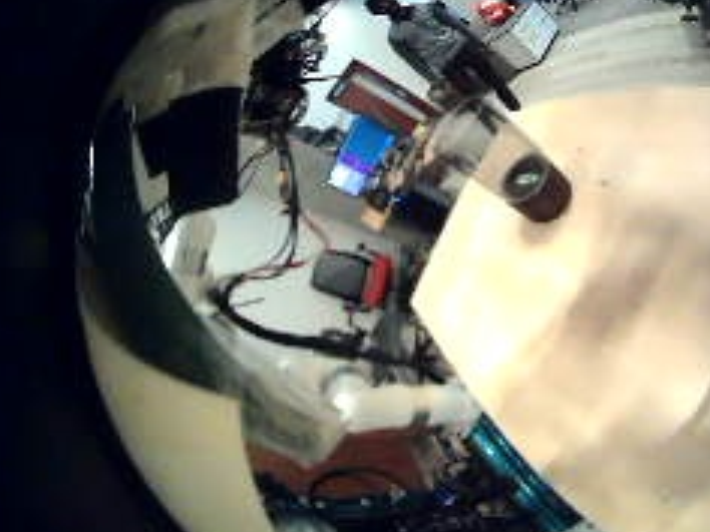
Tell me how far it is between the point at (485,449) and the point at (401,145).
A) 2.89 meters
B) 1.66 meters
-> B
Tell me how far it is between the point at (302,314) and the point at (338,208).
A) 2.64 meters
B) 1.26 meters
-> B
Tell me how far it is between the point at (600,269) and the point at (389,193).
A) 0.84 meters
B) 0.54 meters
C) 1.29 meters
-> C
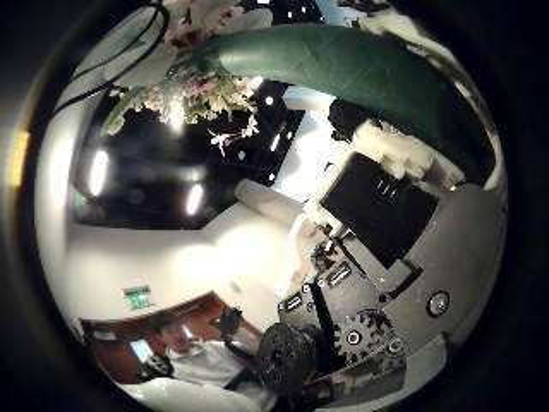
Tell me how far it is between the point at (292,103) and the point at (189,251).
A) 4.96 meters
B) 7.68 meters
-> A
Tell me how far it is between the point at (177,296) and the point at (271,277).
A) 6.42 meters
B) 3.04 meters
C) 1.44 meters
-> C
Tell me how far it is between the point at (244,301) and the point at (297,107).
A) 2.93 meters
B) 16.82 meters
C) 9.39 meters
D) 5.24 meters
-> D
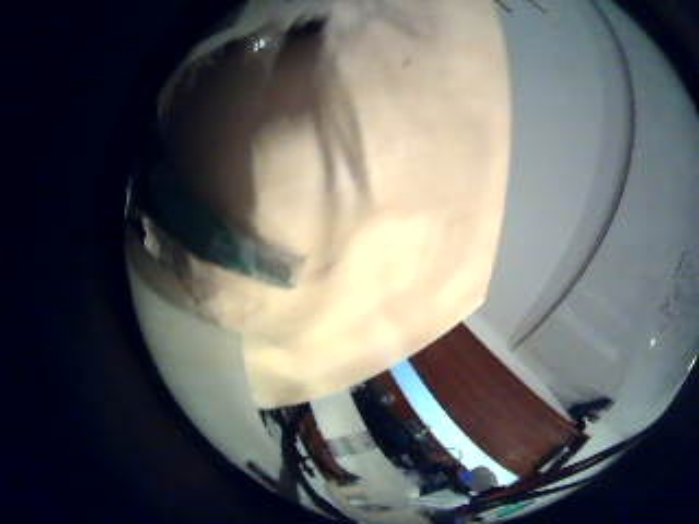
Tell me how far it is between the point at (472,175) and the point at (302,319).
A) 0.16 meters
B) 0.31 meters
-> A
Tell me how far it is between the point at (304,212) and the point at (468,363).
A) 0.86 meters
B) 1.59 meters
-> B
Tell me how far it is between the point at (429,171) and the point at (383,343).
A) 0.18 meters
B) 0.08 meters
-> A
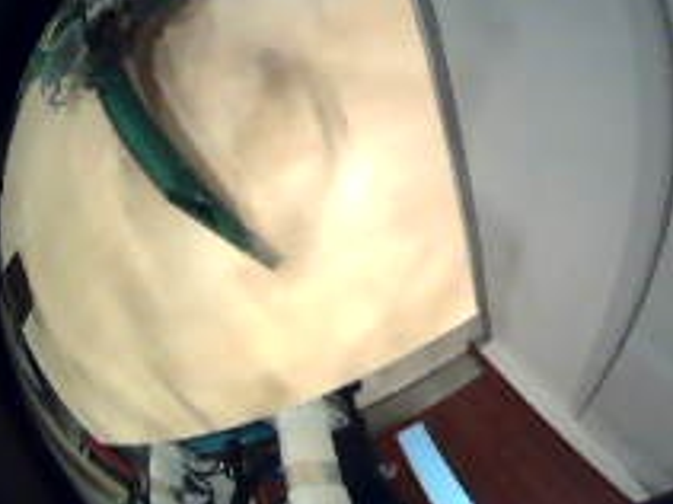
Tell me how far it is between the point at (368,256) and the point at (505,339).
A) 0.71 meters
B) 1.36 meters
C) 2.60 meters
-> B
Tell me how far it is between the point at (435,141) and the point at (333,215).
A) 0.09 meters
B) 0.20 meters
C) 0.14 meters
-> C
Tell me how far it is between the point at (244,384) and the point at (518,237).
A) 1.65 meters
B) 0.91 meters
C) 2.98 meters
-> B
